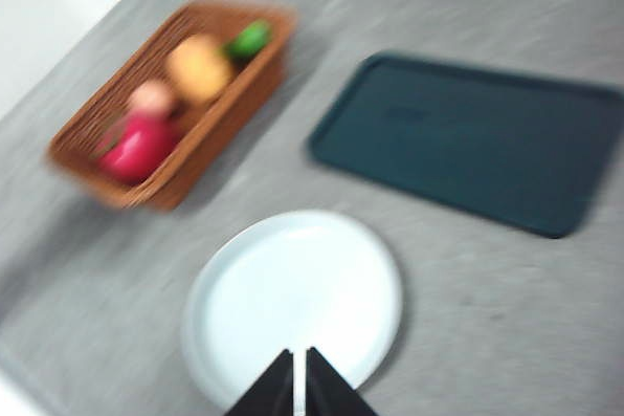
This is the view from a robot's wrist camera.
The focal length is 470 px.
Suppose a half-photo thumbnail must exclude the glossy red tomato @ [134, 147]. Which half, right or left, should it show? right
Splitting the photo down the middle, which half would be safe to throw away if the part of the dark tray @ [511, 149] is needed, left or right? left
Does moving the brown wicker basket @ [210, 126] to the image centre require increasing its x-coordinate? yes
